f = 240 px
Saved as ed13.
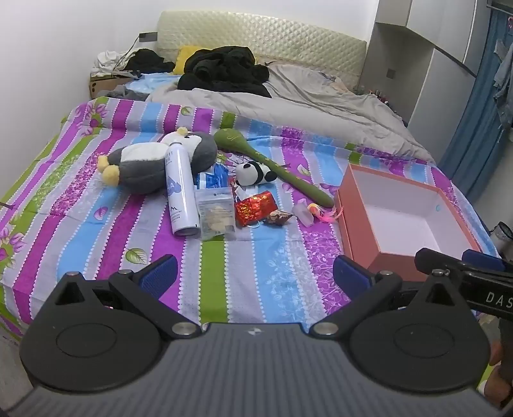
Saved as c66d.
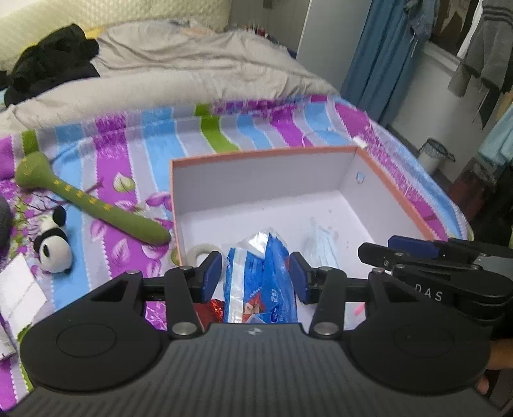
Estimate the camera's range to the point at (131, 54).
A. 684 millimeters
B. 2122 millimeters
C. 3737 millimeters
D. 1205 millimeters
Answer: A.
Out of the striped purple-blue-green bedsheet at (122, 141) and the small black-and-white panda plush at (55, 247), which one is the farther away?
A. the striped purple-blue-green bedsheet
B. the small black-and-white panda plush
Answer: A.
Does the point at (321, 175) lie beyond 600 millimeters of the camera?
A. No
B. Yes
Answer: A.
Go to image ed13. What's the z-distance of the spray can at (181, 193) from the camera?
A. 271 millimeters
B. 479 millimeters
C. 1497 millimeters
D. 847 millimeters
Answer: B.
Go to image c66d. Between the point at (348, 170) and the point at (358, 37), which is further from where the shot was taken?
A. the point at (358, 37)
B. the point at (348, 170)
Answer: A.
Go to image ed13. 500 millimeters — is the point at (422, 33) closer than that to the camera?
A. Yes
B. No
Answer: B.
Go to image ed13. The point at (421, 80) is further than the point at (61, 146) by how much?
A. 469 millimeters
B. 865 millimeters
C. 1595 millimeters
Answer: B.
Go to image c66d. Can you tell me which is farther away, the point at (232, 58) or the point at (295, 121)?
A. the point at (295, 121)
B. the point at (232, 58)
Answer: B.
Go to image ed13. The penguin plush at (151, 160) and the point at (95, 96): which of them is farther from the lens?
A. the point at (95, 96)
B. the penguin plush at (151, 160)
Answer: A.
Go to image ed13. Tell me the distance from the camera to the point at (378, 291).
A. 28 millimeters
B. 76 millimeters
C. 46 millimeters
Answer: B.
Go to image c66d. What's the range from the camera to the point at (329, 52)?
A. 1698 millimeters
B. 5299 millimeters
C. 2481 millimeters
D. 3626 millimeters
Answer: A.
